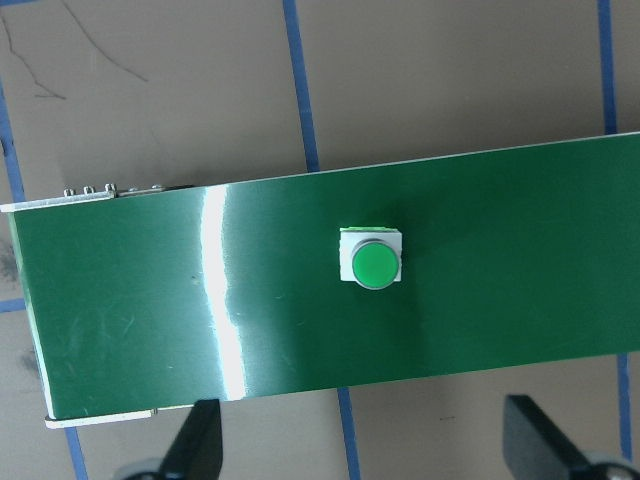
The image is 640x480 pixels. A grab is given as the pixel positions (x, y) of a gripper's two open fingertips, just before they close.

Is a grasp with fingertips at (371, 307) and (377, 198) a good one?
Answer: Yes

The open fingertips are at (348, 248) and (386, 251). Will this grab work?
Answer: No

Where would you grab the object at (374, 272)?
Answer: [[323, 254], [411, 253]]

